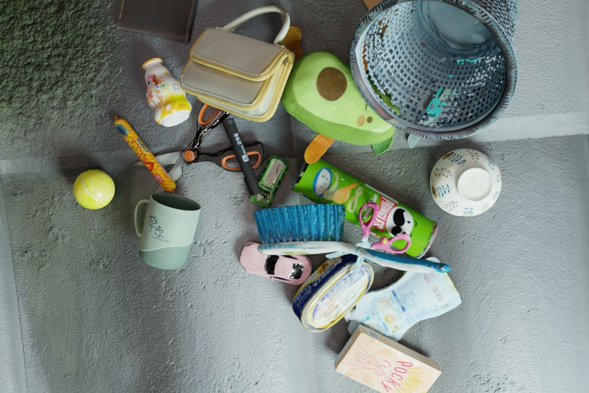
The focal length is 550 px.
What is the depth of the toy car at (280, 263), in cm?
91.5
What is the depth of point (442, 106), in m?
0.89
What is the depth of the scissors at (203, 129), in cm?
91.5
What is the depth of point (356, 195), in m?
0.85
